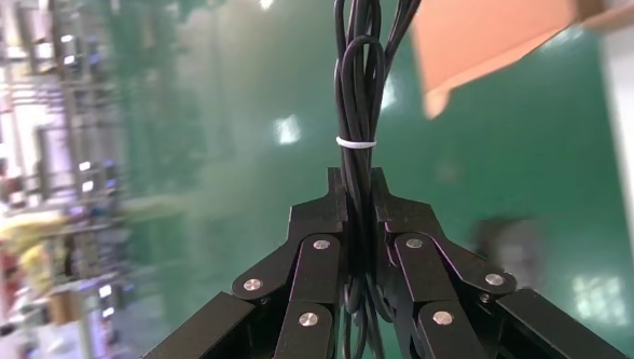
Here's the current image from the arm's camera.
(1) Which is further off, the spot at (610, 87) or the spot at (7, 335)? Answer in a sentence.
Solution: The more distant is the spot at (7, 335).
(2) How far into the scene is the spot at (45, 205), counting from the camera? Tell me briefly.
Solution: Somewhere near 3.16 meters.
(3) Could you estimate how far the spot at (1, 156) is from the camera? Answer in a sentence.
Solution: It's about 3.07 meters away.
